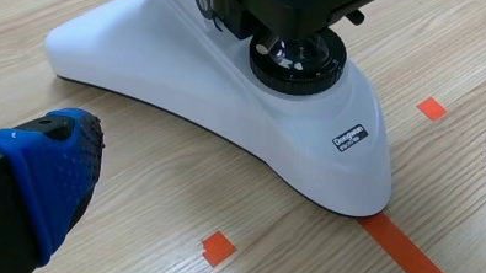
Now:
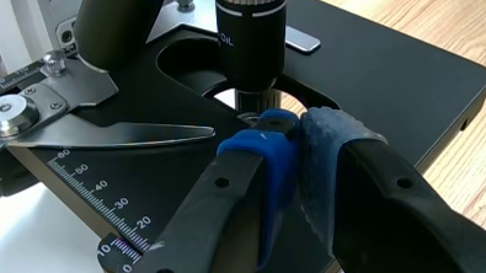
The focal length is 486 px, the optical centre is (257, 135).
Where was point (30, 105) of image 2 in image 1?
out of view
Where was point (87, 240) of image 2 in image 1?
[177, 32]
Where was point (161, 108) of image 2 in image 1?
out of view
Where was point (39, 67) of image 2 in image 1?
out of view
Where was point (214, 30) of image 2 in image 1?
out of view
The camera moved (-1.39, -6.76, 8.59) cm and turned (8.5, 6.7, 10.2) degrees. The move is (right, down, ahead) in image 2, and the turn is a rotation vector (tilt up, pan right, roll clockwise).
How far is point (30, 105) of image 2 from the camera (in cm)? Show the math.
In image 1: out of view, so can't triangulate
Estimated depth ≈ 16.2 cm
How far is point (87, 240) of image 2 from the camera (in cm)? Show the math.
In image 1: (177, 32)
Lens distortion: small
With the camera's turn undone = (177, 32) rotated by (-8.5, -6.7, -10.2) degrees = (108, 124)
Parallax in y = 124 − 240 = -116 px
Pixels from centre = 124 − 135 = -11 px
Depth = (focal length × move down − pixels from centre × move ahead) ÷ parallax = (486 × (-6.76) − (-11) × 8.59) ÷ (-116) = (-3285.36 − (-94.49)) ÷ (-116) = -3190.87 ÷ (-116) = 27.5 cm
